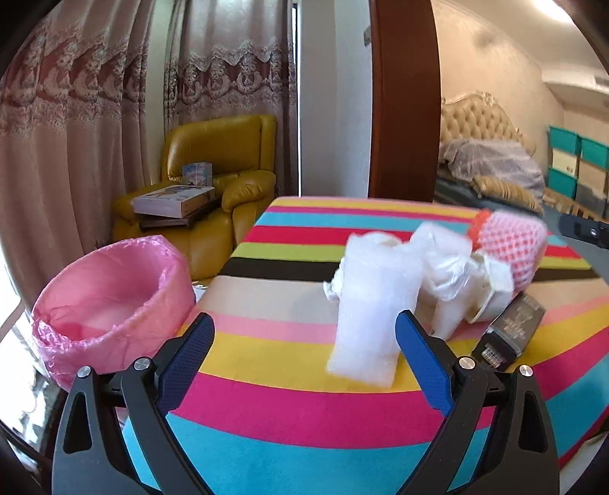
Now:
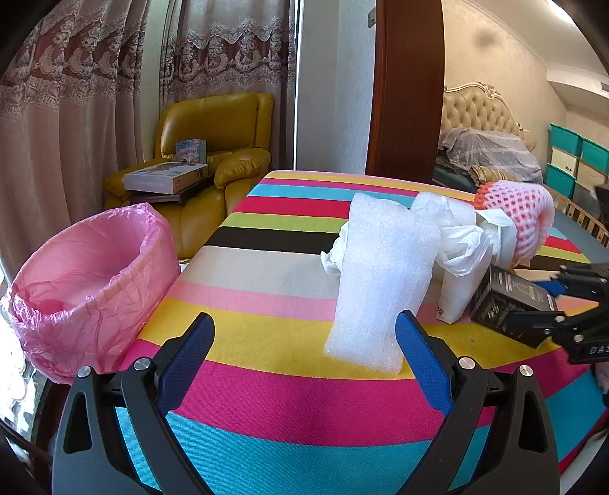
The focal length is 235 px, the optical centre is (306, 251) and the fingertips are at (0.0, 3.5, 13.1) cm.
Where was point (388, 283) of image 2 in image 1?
[378, 313]
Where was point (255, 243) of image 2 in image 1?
[264, 273]
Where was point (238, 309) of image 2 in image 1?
[251, 334]
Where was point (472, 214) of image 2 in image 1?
[464, 244]
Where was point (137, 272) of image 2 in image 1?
[159, 304]
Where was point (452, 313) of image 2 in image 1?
[443, 333]
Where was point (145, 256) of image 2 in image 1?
[165, 289]
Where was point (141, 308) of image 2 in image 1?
[163, 335]
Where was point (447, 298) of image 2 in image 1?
[439, 320]
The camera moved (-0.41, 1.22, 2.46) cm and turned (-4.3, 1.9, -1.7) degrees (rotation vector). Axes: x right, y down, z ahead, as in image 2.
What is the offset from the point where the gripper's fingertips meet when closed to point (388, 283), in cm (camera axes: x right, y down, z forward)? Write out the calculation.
In image 1: (378, 313)
Lens distortion: small
With the camera's turn undone = (378, 313) rotated by (4.3, -1.9, 1.7) degrees = (367, 296)
Parallax in x = 367 − 388 = -21 px
Pixels from centre = 367 − 306 = 61 px
Depth = (focal length × move right − pixels from centre × move ahead) ÷ parallax = (235 × (-0.41) − 61 × 2.46) ÷ (-21) = (-96.35 − 150.06) ÷ (-21) = -246.41 ÷ (-21) = 11.7 cm
Right of the camera ≈ 4.3 cm
Down from the camera ≈ 1.7 cm
Offset = (right, down, depth) − fingertips = (4.3, 1.7, 11.7) − (0.0, 3.5, 13.1) = (4.3, -1.8, -1.4) cm
If I closed now, would that point be between the fingertips? no
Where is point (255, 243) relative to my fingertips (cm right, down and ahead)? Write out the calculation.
In image 1: (264, 273)
Lens distortion: small
With the camera's turn undone = (264, 273) rotated by (4.3, -1.9, 1.7) degrees = (256, 254)
Parallax in y = 254 − 243 = 11 px
Pixels from centre = 254 − 251 = 3 px
Depth = (focal length × move down − pixels from centre × move ahead) ÷ parallax = (235 × 1.22 − 3 × 2.46) ÷ 11 = (286.7 − 7.38) ÷ 11 = 279.32 ÷ 11 = 25.4 cm
Right of the camera = (x − centre x) × depth ÷ focal length = (255 − 306) × 25.4 ÷ 235 = -5.5 cm
Down from the camera = (y − centre y) × depth ÷ focal length = (243 − 251) × 25.4 ÷ 235 = -0.9 cm
Offset = (right, down, depth) − fingertips = (-5.5, -0.9, 25.4) − (0.0, 3.5, 13.1) = (-5.5, -4.4, 12.3) cm
If I closed now, would that point be between the fingertips? no
